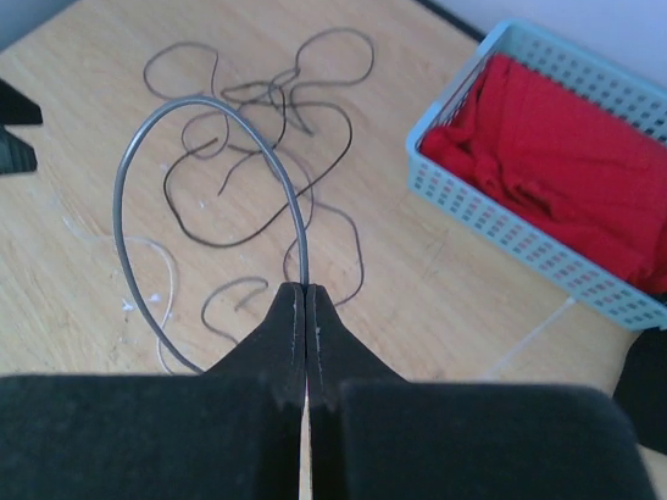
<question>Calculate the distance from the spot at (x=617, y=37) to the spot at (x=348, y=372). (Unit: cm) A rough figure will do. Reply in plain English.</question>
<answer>About 58cm, straight-line.</answer>
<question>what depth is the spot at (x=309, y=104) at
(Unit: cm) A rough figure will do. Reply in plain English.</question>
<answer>Roughly 56cm.</answer>
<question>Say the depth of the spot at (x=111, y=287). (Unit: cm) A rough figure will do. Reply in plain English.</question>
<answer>That's 48cm.</answer>
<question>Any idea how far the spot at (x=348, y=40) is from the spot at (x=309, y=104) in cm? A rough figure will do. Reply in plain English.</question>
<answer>Around 11cm.</answer>
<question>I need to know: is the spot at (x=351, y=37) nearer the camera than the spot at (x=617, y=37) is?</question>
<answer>nope</answer>
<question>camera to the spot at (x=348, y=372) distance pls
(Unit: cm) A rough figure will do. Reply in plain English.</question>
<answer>Somewhere near 8cm.</answer>
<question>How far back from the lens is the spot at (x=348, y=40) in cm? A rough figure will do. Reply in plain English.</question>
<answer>Close to 60cm.</answer>
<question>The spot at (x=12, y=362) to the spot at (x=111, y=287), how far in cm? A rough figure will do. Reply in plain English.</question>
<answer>Roughly 12cm.</answer>
